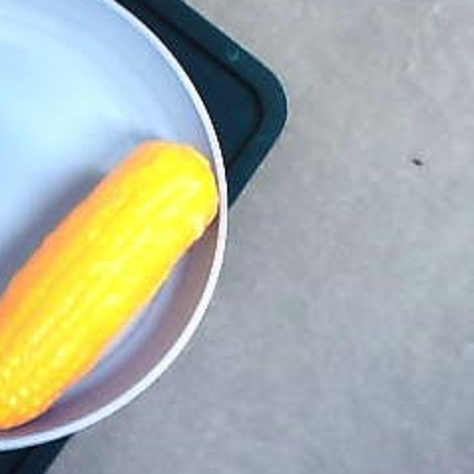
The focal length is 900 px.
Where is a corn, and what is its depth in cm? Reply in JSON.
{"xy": [108, 257], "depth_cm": 35.0}
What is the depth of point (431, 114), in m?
0.451
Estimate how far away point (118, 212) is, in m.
0.358
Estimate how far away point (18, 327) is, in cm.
34.2
